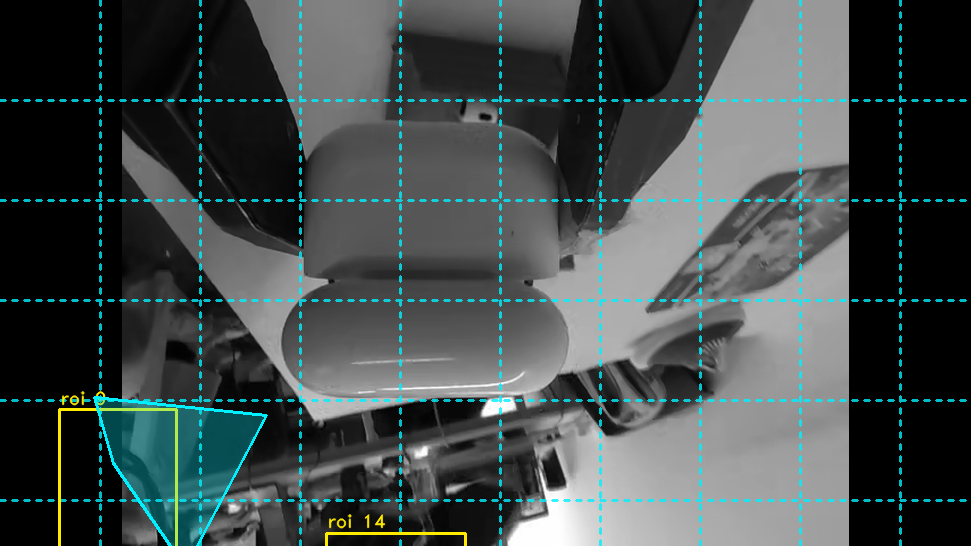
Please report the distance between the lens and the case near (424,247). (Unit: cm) 8.5 centimetres
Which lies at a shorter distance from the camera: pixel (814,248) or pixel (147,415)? pixel (814,248)
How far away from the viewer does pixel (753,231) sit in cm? 44.4 centimetres
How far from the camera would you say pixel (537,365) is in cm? 7.9 centimetres
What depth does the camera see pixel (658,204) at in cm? 35.9 centimetres
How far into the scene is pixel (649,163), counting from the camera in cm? 6.8 centimetres
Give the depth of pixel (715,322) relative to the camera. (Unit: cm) 64.6 centimetres
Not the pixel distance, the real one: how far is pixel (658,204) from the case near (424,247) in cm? 31.5 centimetres
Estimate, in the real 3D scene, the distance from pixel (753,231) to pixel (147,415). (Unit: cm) 152.5 centimetres
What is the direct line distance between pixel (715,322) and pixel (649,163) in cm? 66.0 centimetres
